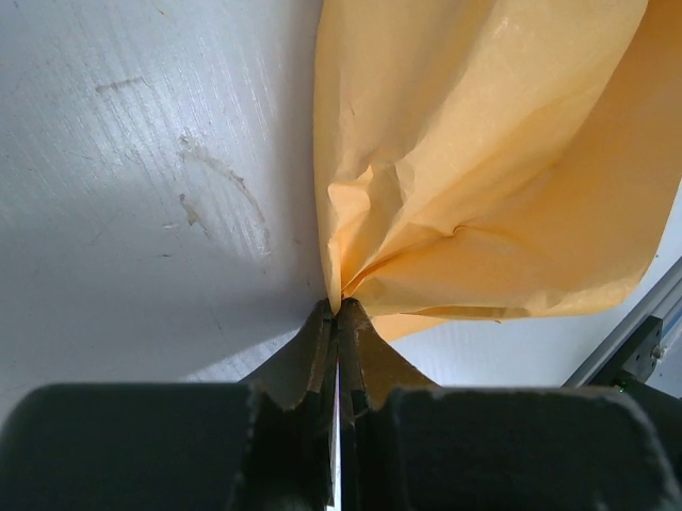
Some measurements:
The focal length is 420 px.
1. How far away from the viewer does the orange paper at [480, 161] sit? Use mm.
136
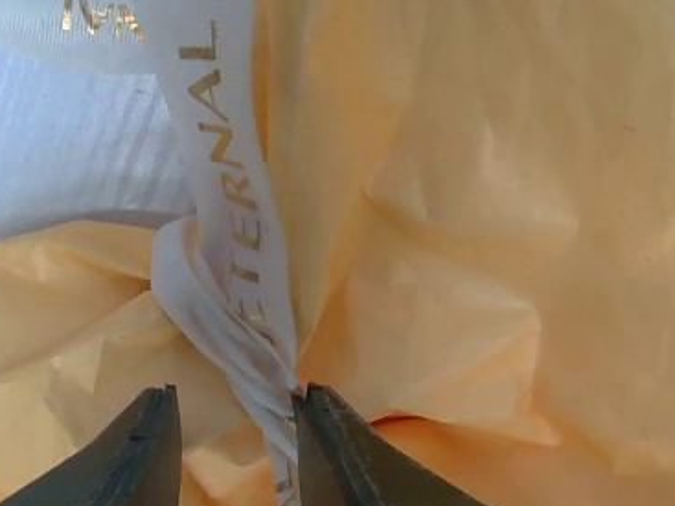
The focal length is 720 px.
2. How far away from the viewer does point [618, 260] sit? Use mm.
181
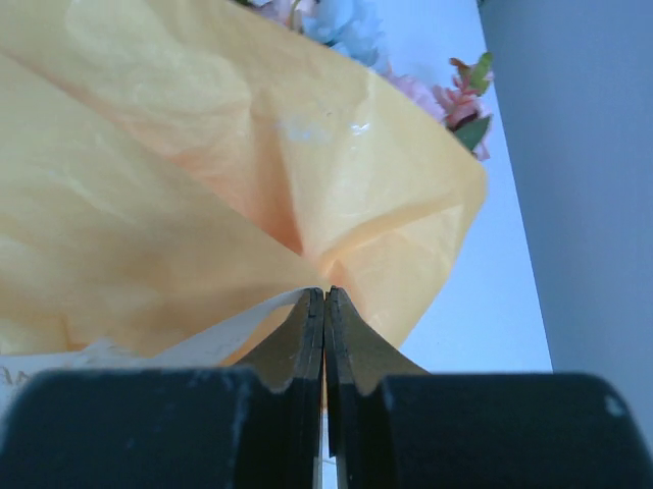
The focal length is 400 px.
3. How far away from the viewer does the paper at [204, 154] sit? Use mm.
181
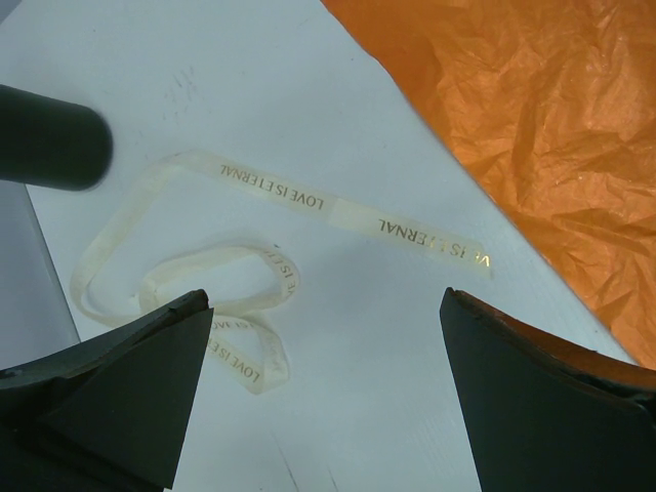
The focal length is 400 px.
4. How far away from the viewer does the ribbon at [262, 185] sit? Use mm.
385
